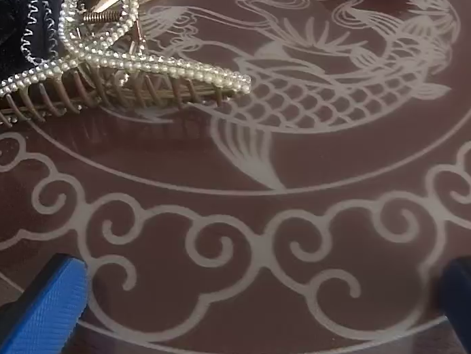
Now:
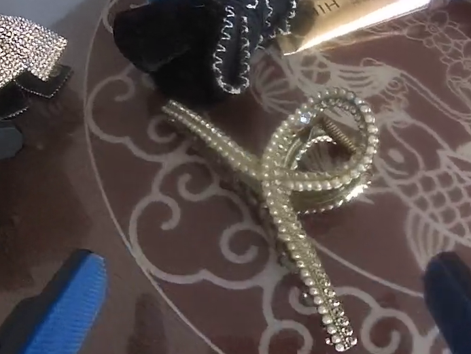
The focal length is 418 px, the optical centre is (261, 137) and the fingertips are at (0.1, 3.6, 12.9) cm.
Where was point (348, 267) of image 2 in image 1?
[157, 186]
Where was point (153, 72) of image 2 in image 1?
out of view
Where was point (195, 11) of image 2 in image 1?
[1, 5]
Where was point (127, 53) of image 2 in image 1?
out of view
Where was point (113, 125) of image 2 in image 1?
out of view
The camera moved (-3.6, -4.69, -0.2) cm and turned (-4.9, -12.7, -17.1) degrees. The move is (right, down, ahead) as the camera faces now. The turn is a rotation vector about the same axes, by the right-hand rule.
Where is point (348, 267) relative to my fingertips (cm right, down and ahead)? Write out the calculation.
Same point in image 1: (157, 186)
Lens distortion: small
With the camera's turn undone = (157, 186) rotated by (4.9, 12.7, 17.1) degrees = (247, 131)
Disparity in y = 131 - 267 = -136 px
Pixels from centre = 131 - 137 = -6 px
Depth = (focal length · move down - pixels from centre · move ahead) / disparity = (418 · (-4.69) - (-6) · (-0.2)) / (-136) = (-1960.42 - 1.2) / (-136) = -1961.62 / (-136) = 14.4 cm
Right of the camera ≈ 3.1 cm
Down from the camera ≈ 4.7 cm
From the fingertips = (right, down, depth) - fingertips = (3.1, 4.7, 14.4) - (0.1, 3.6, 12.9) = (3.0, 1.1, 1.5) cm
Would closing now pinch that exact spot? maybe
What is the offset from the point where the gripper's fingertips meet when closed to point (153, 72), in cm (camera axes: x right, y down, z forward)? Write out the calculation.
Same point in image 1: out of view, so can't triangulate
Estimated depth ≈ 15.8 cm
Right of the camera = (x - centre x) · depth / focal length = (153 - 261) · 15.8 / 418 = -4.1 cm
Down from the camera = (y - centre y) · depth / focal length = (72 - 137) · 15.8 / 418 = -2.5 cm
From the fingertips = (right, down, depth) - fingertips = (-4.1, -2.5, 15.8) - (0.1, 3.6, 12.9) = (-4.2, -6.1, 2.9) cm
Would closing now pinch that exact spot? no
